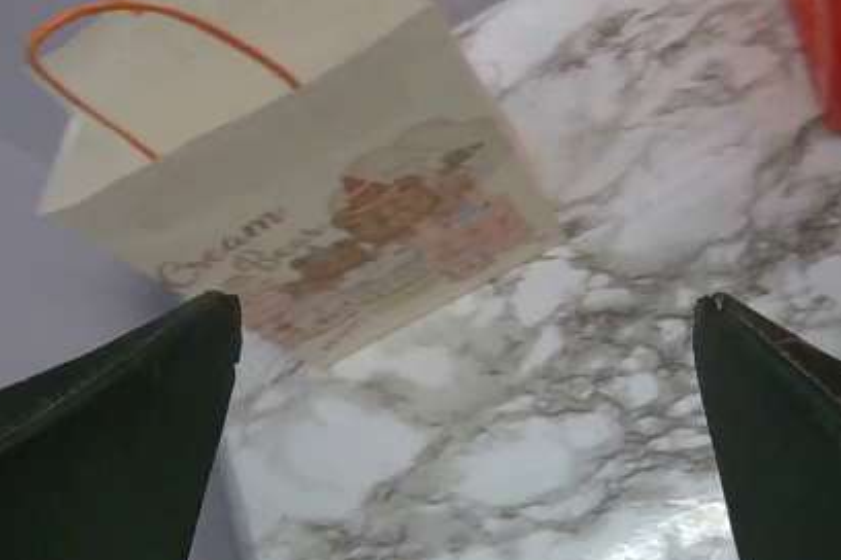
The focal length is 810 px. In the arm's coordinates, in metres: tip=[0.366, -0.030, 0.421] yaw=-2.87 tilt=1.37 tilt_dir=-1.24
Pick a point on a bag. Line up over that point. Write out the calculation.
Bag: pixel (349, 190)
Where the gripper would land: (673, 529)
Offset right in the picture ≈ -0.140 m
Offset up in the picture ≈ 0.159 m
Picture right, in the arm's axes = (cos(yaw), sin(yaw)) = (cos(-2.87), sin(-2.87)) = (-0.963, -0.268)
Picture up, in the arm's axes = (-sin(yaw), cos(yaw)) = (0.268, -0.963)
Move = offset right · picture right + offset up · picture up = -0.140 · (-0.963, -0.268) + 0.159 · (0.268, -0.963) = (0.177, -0.116) m
Goal = tip + move = (0.366, -0.030) + (0.177, -0.116) = (0.543, -0.146) m
Distance to move = √(0.177² + (-0.116)²) = 0.212 m
Lined up already (within 0.02 m)? 0.212 ≥ 0.02, so no
